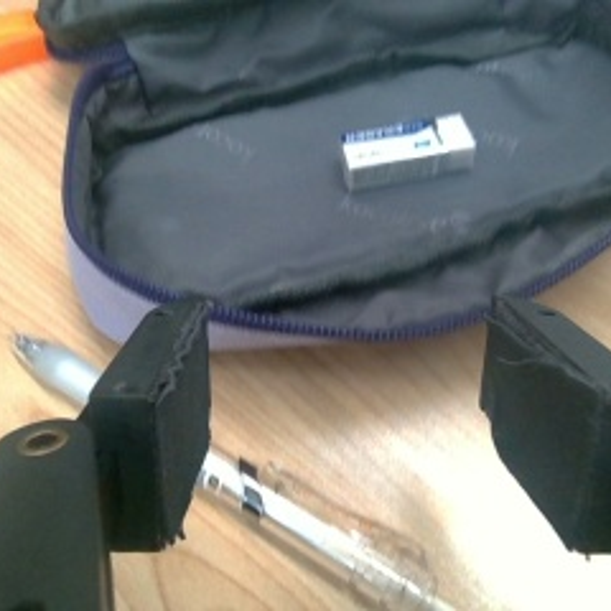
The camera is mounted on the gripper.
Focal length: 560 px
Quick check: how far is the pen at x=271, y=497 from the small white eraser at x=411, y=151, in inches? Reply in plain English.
The 3D distance between the pen at x=271, y=497 and the small white eraser at x=411, y=151 comes to 4.6in.
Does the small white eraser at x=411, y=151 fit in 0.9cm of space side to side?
No.
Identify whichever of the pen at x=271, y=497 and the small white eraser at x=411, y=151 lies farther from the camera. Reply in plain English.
For the pen at x=271, y=497 versus the small white eraser at x=411, y=151, the deeper object is the small white eraser.
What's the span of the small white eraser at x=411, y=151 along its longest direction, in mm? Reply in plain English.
The estimated length of the small white eraser at x=411, y=151 is 44mm.
